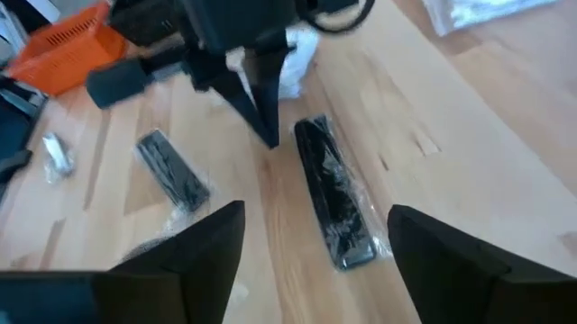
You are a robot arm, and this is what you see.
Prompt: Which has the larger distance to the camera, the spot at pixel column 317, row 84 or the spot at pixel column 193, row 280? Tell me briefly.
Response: The spot at pixel column 317, row 84 is the farther one.

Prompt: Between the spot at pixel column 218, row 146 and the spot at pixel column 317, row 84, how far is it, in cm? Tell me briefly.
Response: My estimate is 10.8 cm.

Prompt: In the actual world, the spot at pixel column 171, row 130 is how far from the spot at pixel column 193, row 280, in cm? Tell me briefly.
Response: It's about 27.3 cm.

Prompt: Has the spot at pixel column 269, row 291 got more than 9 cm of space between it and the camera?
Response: Yes

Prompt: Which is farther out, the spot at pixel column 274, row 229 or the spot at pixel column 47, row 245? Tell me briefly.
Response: That's the spot at pixel column 47, row 245.

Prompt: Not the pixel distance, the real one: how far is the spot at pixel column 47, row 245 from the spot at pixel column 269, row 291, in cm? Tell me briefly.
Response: Roughly 23.9 cm in a straight line.

